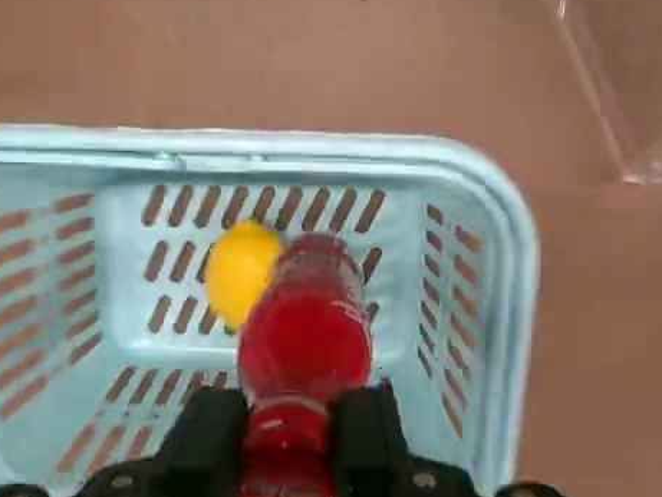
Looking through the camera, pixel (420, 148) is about 25.9 cm away.
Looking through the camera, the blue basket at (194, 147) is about 26.2 cm away.
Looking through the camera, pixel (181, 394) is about 42.8 cm away.
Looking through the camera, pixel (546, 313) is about 46.7 cm away.
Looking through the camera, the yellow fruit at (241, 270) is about 40.1 cm away.
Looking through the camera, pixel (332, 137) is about 26.1 cm away.
